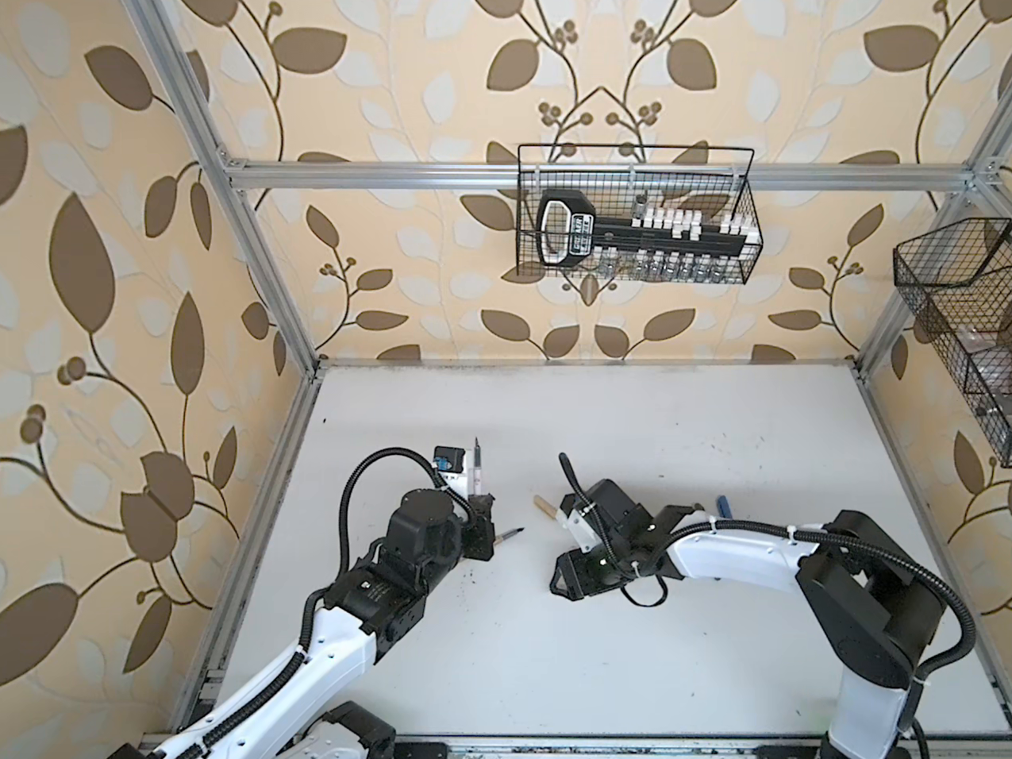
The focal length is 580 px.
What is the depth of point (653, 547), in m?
0.667
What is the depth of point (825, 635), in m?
0.516
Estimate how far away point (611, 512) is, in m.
0.730
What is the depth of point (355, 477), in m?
0.709
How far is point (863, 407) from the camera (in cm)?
115.2
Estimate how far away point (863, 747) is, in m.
0.613
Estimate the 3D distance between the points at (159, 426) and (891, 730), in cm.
96.4
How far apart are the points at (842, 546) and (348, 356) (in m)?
1.045
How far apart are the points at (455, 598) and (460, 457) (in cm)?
31.2
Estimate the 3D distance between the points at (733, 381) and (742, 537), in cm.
69.7
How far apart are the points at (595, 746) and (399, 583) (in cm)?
38.0
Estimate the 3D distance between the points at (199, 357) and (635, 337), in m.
0.790
